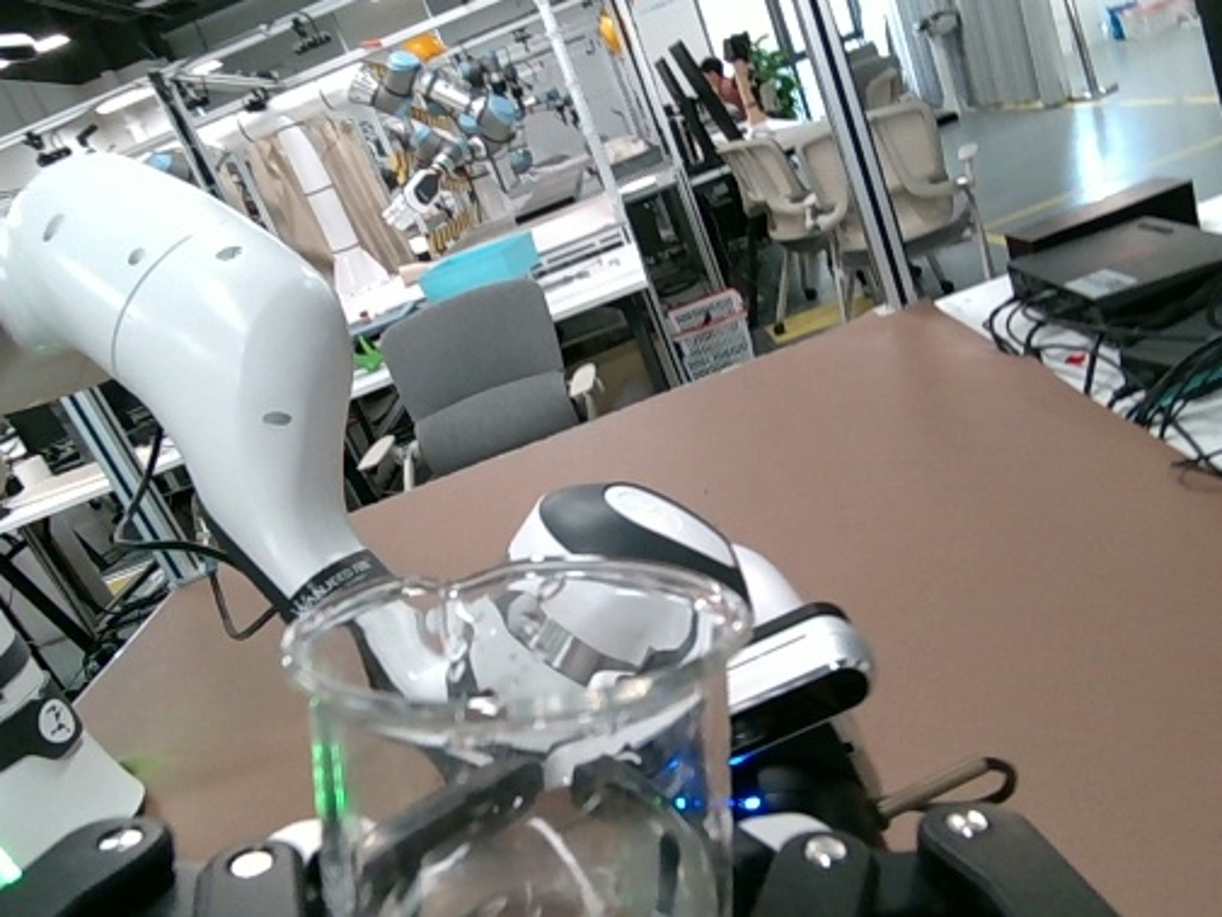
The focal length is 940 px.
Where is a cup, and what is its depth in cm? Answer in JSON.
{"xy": [521, 719], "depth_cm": 9.5}
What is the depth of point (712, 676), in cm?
10.2
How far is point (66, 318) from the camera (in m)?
0.461
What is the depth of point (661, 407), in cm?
134.5
